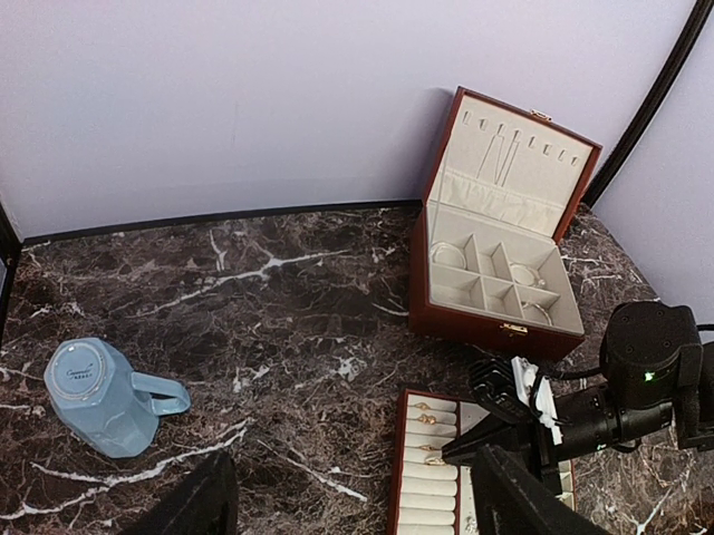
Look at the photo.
Does the end effector need a leftward or rightward shift to align with the blue cup?
=> left
How far in the gripper's pointing direction does the blue cup lie beyond the fingertips?
=> 4.0 inches
